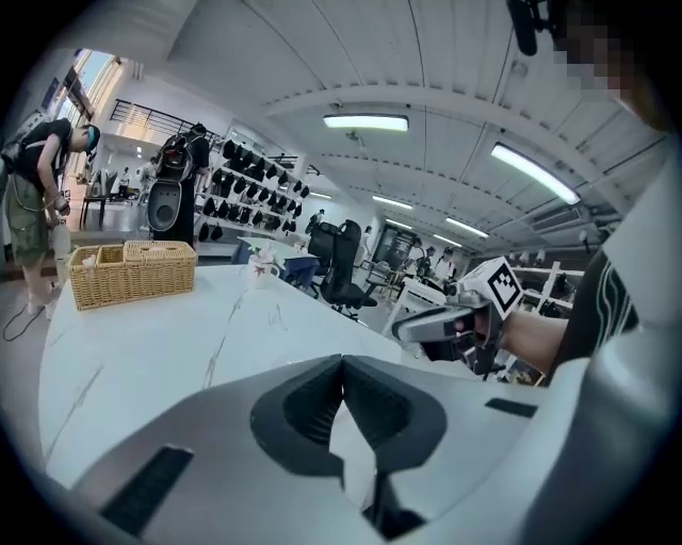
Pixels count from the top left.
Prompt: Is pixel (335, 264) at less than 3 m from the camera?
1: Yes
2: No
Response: 1

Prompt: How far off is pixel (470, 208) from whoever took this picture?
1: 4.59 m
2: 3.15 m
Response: 2

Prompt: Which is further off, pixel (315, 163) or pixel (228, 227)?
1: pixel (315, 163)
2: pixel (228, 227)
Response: 1

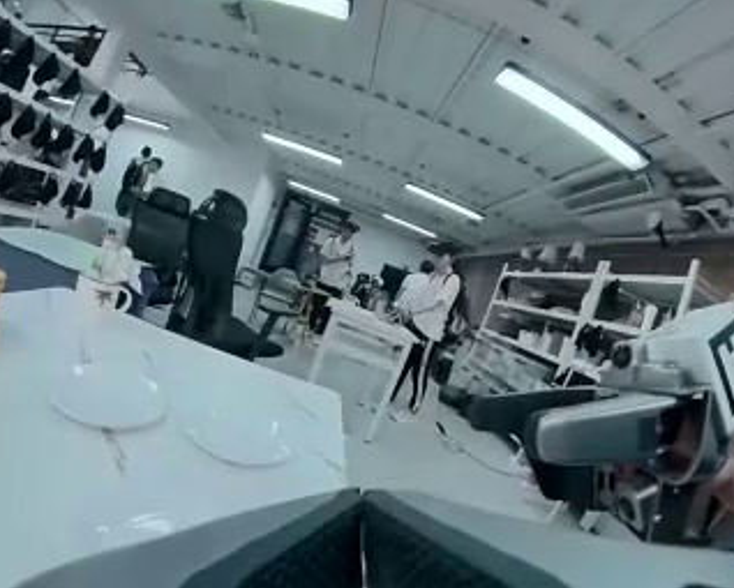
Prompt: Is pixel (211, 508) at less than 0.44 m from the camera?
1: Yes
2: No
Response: 1

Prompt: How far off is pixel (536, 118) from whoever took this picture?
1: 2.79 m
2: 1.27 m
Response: 1

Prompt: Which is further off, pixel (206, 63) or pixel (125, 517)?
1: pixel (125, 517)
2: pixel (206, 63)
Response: 2

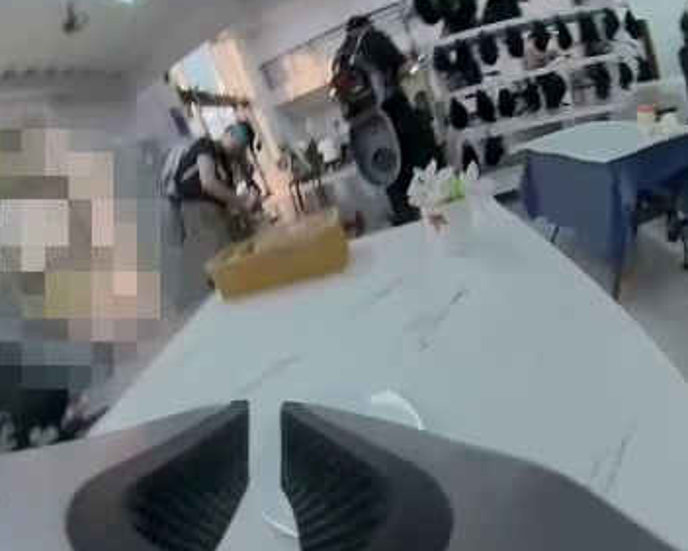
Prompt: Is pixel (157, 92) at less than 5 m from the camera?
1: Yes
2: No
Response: 1

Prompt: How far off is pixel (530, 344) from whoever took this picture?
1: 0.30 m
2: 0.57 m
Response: 1

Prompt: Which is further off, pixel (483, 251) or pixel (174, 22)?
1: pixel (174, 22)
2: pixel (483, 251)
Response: 1

